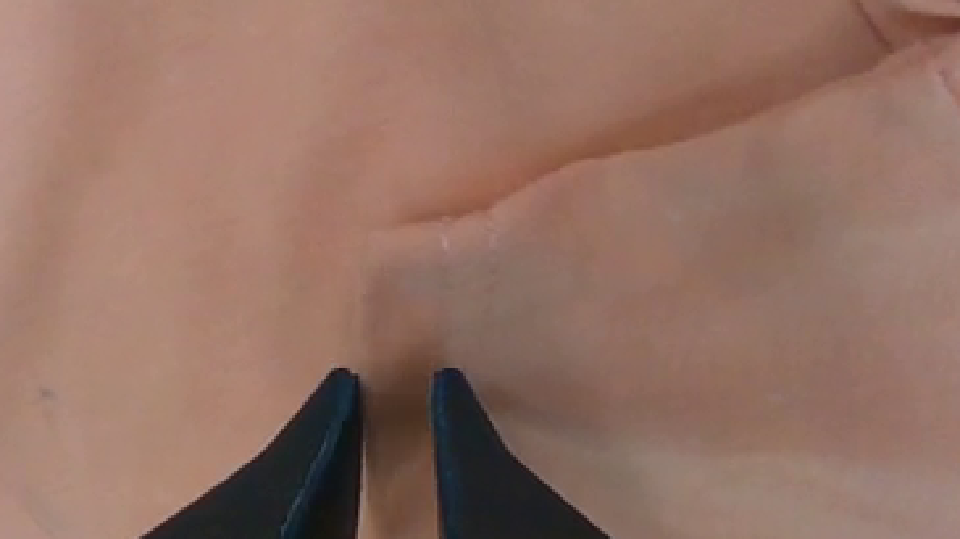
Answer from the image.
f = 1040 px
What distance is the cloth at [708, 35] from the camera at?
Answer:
5.3 inches
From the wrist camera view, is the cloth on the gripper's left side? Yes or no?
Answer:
no
